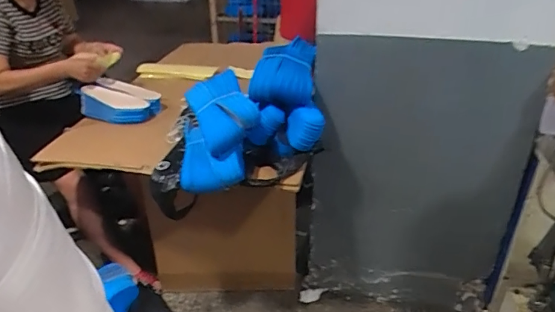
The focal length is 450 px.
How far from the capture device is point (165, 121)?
1.535 m

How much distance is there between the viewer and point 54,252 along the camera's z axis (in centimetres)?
29.9

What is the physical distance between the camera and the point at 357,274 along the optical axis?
5.114 feet

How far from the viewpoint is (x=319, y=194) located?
58.85 inches

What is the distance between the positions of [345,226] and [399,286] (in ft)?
0.925

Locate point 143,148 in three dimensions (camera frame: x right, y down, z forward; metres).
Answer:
(-0.413, -0.023, 1.383)

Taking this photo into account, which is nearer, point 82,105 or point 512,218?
point 512,218

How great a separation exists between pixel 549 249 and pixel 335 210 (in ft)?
2.183

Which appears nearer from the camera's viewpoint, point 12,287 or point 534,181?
point 12,287

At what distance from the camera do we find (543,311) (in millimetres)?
1165

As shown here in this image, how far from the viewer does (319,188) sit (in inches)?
58.22

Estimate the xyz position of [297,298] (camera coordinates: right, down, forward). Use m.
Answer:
(0.072, 0.512, 1.611)

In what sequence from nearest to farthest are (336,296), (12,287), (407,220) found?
(12,287), (407,220), (336,296)

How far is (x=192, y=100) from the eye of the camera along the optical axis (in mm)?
1251

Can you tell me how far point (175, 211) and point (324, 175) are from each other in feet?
1.504

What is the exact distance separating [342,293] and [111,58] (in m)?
1.211

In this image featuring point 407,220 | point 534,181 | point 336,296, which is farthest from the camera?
point 336,296

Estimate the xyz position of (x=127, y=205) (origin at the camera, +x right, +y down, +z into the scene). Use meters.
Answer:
(-0.661, 0.219, 1.972)

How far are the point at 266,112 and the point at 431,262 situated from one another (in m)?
0.759

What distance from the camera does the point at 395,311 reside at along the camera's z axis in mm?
1560

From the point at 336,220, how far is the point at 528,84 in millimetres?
749

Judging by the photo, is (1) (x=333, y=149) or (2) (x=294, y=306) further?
(2) (x=294, y=306)

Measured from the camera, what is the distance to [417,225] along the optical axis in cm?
143.6
